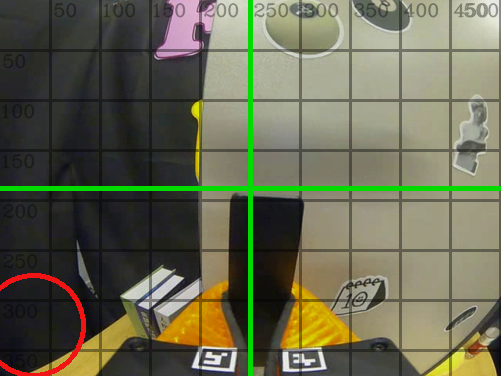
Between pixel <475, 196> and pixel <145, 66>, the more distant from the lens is pixel <145, 66>.
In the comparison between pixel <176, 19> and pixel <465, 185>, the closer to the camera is pixel <465, 185>.
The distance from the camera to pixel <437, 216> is 14.4 centimetres.
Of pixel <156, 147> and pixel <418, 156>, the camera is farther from pixel <156, 147>.
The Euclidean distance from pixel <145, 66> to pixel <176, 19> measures 21.5 centimetres.
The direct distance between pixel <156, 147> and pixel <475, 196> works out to 71.4 centimetres.
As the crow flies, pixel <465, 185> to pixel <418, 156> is 5.6 centimetres.
